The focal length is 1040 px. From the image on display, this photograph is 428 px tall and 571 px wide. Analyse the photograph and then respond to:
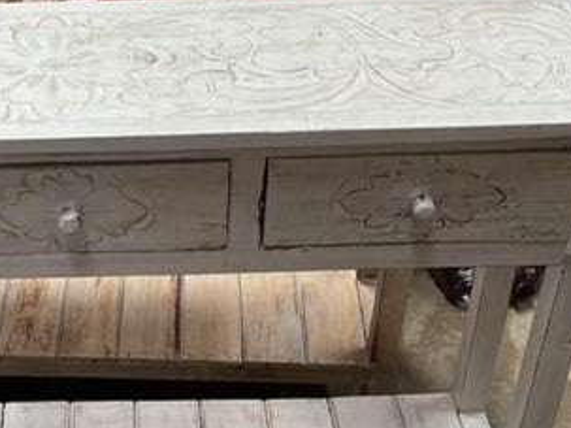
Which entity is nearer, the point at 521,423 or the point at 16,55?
the point at 16,55

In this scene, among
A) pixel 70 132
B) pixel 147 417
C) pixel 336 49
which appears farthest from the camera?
pixel 147 417

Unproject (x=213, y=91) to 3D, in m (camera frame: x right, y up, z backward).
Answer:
(-0.08, 0.13, -1.13)

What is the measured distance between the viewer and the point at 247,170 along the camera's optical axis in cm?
111

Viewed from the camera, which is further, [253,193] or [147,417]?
[147,417]

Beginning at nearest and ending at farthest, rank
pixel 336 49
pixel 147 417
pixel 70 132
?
pixel 70 132, pixel 336 49, pixel 147 417

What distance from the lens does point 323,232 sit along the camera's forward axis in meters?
1.18

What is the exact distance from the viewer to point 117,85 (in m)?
1.13

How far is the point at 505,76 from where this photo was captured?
120cm

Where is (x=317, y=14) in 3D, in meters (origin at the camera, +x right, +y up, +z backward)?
(0.04, 0.24, -1.30)

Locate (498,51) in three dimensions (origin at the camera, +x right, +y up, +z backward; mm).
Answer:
(238, 184, -1247)

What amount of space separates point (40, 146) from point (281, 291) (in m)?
0.97

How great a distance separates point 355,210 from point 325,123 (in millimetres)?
123

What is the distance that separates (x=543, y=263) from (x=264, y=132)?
0.38 metres

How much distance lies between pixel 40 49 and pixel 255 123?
0.29 metres

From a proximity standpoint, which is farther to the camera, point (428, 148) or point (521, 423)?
point (521, 423)

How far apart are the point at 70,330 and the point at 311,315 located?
0.43 m

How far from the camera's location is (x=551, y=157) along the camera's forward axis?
1164 millimetres

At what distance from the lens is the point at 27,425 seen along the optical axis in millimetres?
1596

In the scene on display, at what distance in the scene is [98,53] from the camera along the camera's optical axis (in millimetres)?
1187

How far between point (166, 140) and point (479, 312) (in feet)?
2.41

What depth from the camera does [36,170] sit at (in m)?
1.07

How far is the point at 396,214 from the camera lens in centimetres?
118
